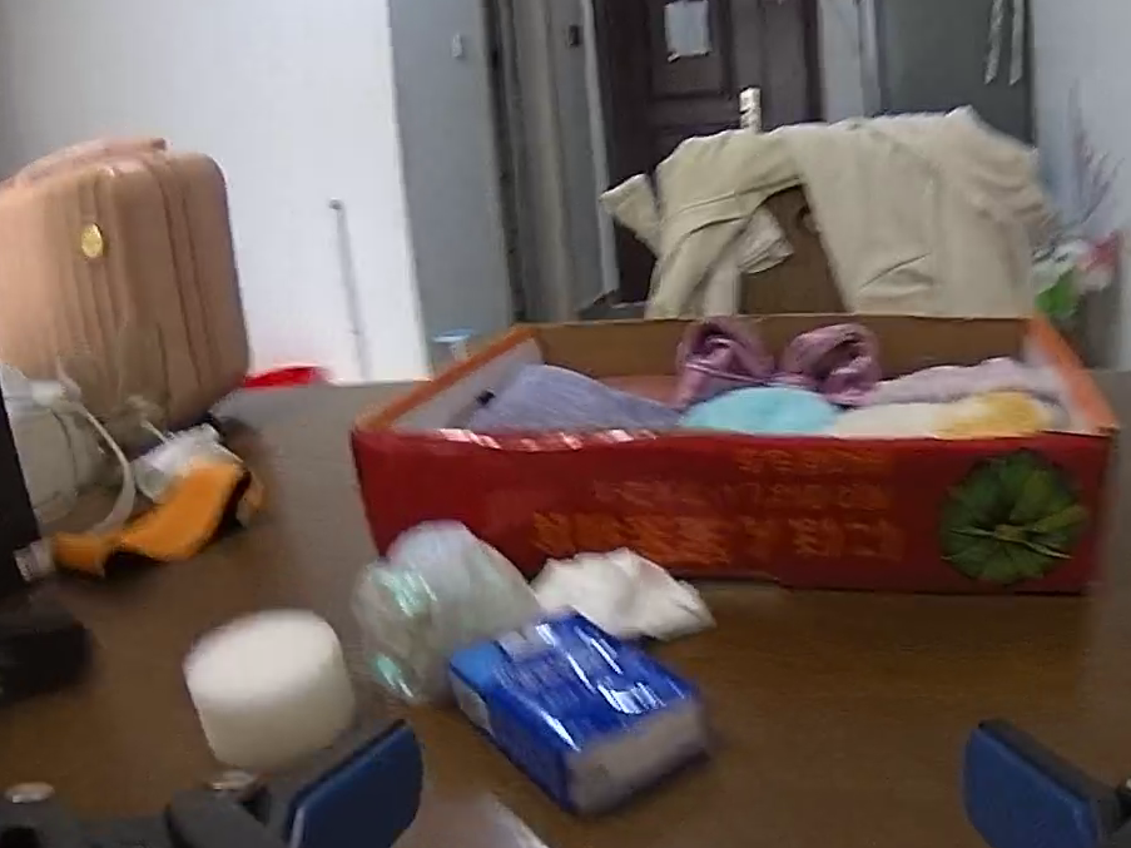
Input: What's the minimum gripper opening that fits around the blue tissue pack? [centimeters] Leave out the unit.
Output: 5.4
Input: Distance, the blue tissue pack located at (579, 710) to the white crumpled cloth located at (626, 591)? [centimeters] Leave out the unit.
Output: 8.7
Input: The white crumpled cloth and the blue tissue pack: which one is nearer to the camera?
Output: blue tissue pack
